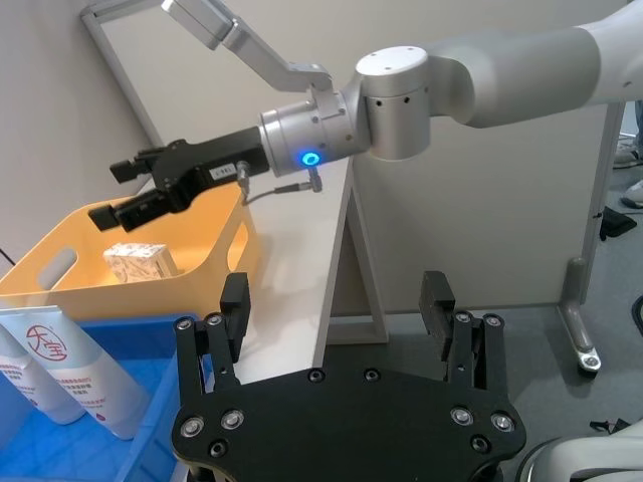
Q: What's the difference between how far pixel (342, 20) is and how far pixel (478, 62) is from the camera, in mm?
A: 408
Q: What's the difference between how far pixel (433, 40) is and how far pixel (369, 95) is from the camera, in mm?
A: 424
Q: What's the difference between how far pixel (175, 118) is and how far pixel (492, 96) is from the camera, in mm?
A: 571
